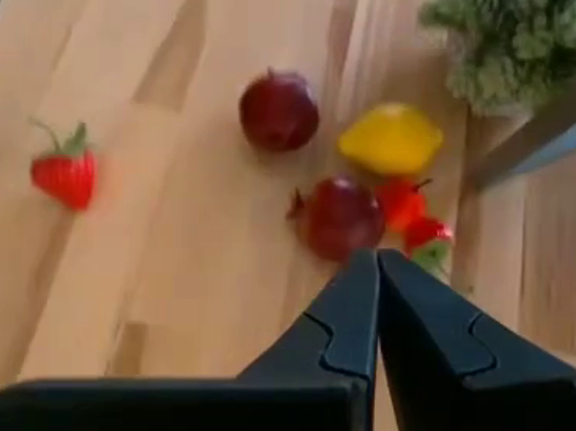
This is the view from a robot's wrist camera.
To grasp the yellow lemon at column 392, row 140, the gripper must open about 47 millimeters.
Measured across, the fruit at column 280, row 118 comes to 43 millimeters.
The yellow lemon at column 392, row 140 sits 287 millimeters from the camera.
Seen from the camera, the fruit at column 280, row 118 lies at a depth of 281 millimeters.
